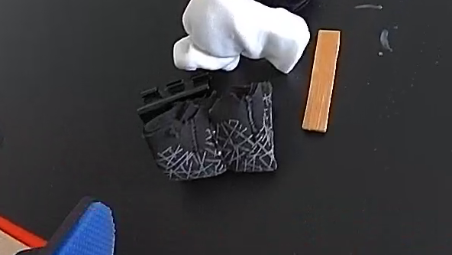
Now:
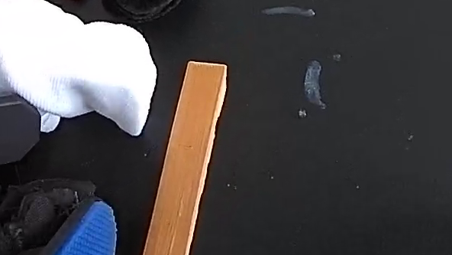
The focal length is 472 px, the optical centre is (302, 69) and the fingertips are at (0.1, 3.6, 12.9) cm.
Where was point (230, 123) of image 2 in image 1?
[343, 60]
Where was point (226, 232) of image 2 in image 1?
[345, 110]
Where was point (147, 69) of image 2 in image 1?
[305, 31]
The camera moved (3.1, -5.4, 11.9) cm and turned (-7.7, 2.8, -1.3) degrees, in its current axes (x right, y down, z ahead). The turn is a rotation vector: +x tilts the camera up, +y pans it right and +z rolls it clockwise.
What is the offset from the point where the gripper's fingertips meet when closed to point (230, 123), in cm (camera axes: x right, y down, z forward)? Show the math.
Match in image 1: (343, 60)
Lens distortion: small
Without the rotation = (343, 60) rotated by (7.7, -2.8, 1.3) degrees = (321, -3)
Disparity in y = -3 − 123 = -126 px
Pixels from centre = -3 − 69 = -72 px
Depth = (focal length × move down − pixels from centre × move ahead) / disparity = (472 × (-5.4) − (-72) × 11.9) / (-126) = (-2548.8 − (-856.8)) / (-126) = -1692 / (-126) = 13.4 cm
Right of the camera = (x − centre x) × depth / focal length = (230 − 302) × 13.4 / 472 = -2.0 cm
Down from the camera = (y − centre y) × depth / focal length = (123 − 69) × 13.4 / 472 = 1.5 cm
From the fingertips = (right, down, depth) − fingertips = (-2.0, 1.5, 13.4) − (0.1, 3.6, 12.9) = (-2.1, -2.1, 0.5) cm
Would closing now pinch that exact spot? no
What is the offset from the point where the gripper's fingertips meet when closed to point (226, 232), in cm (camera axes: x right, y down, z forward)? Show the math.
Match in image 1: (345, 110)
Lens distortion: large, but it has little effect on this depth
Without the rotation = (345, 110) rotated by (7.7, -2.8, 1.3) degrees = (321, 47)
Disparity in y = 47 − 232 = -185 px
Pixels from centre = 47 − 69 = -22 px
Depth = (focal length × move down − pixels from centre × move ahead) / disparity = (472 × (-5.4) − (-22) × 11.9) / (-185) = (-2548.8 − (-261.8)) / (-185) = -2287 / (-185) = 12.4 cm
Right of the camera ≈ -2.1 cm
Down from the camera ≈ 4.5 cm
From the fingertips = (right, down, depth) − fingertips = (-2.1, 4.5, 12.4) − (0.1, 3.6, 12.9) = (-2.2, 0.9, -0.5) cm
Would closing now pinch that exact spot? maybe
